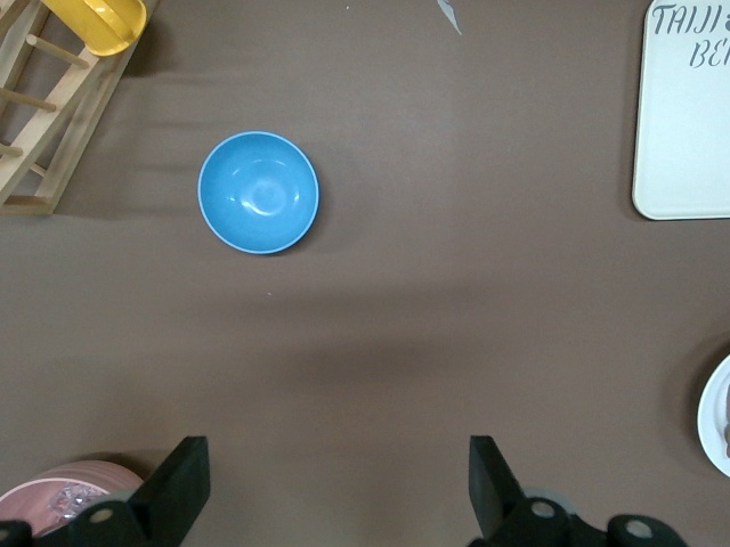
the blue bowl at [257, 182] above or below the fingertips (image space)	above
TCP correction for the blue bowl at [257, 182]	left: 12 cm, up: 14 cm
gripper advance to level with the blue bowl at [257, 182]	38 cm
